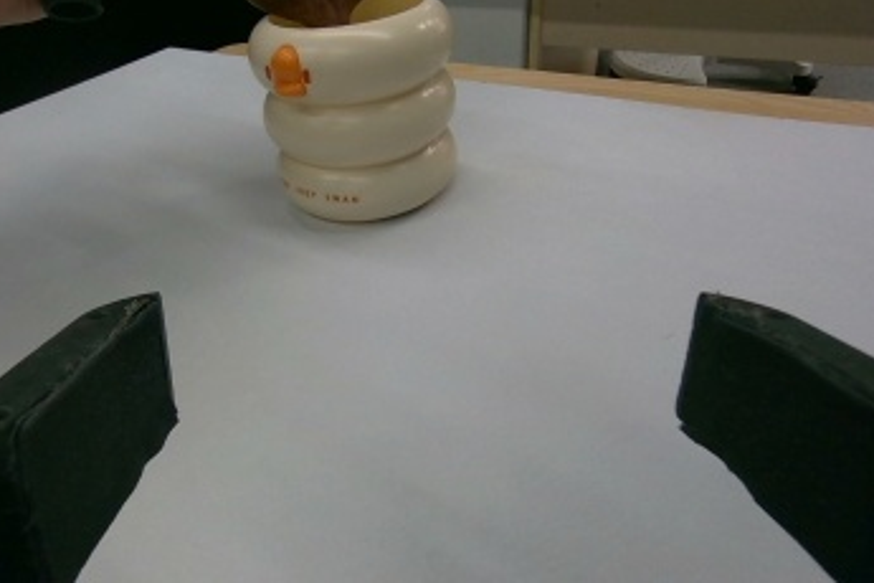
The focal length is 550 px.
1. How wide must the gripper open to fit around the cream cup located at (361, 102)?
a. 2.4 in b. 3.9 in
b.
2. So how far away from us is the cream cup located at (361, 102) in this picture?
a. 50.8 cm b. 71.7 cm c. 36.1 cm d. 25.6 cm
d.
